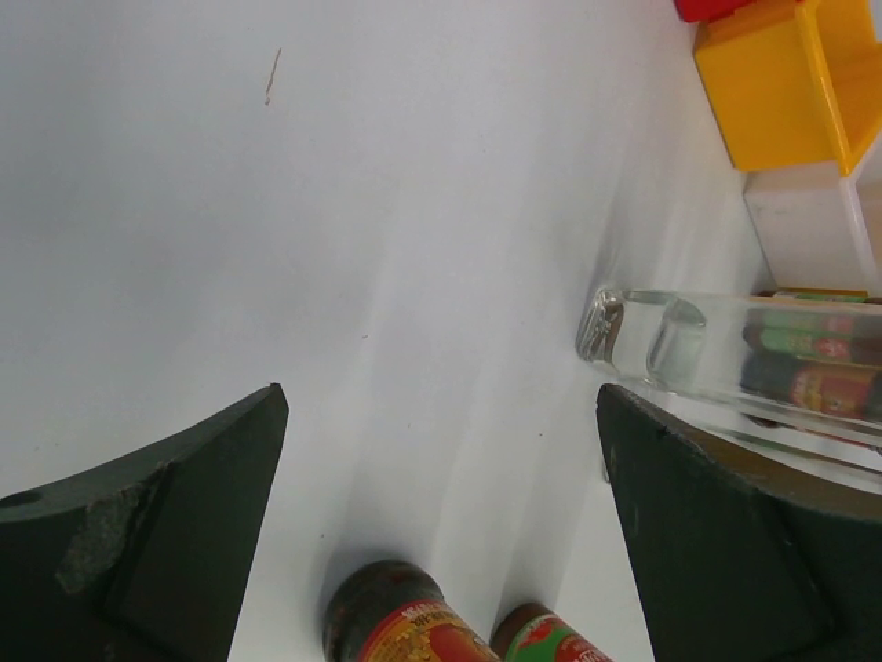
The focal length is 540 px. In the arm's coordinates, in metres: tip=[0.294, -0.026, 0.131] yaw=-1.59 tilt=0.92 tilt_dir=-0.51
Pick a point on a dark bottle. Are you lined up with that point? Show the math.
Dark bottle: at (387, 614)
Going straight down, the gripper lands at: (305, 351)
Offset right in the image ~ 0.023 m
Offset up in the image ~ -0.122 m
Image right, in the arm's axes = (cos(yaw), sin(yaw)) = (cos(-1.59), sin(-1.59)) = (-0.019, -1.000)
Image up, in the arm's axes = (-sin(yaw), cos(yaw)) = (1.000, -0.019)
Move = offset right * image right + offset up * image up = 0.023 * (-0.019, -1.000) + (-0.122) * (1.000, -0.019) = (-0.122, -0.021) m
Goal = tip + move = (0.294, -0.026) + (-0.122, -0.021) = (0.172, -0.047) m
Distance to move = sqrt((-0.122)**2 + (-0.021)**2) = 0.124 m
Lined up (within 0.02 m)? 0.124 >= 0.02, so no
